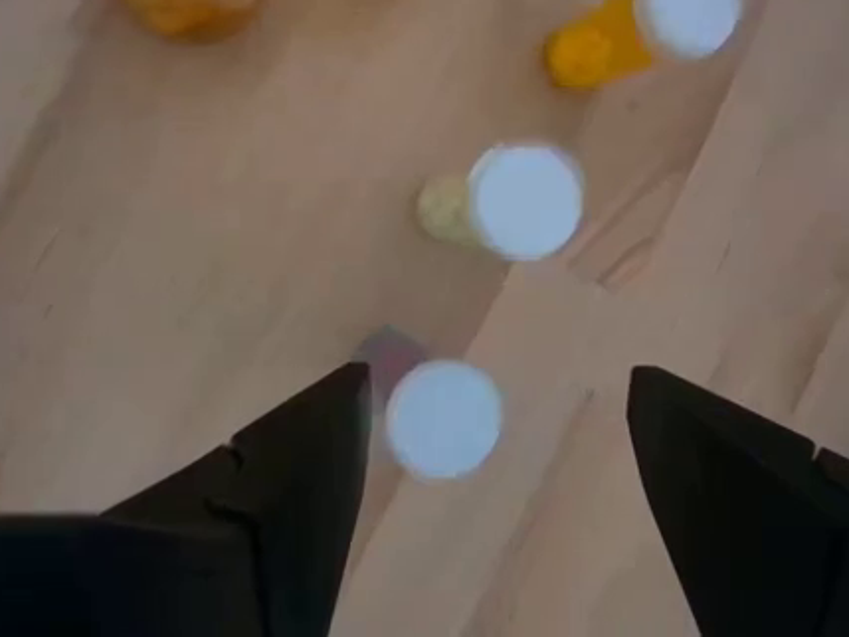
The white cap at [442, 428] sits 5.8 inches from the camera.
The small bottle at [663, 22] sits 6.0 inches from the camera.
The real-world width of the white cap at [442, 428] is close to 1.0 inches.
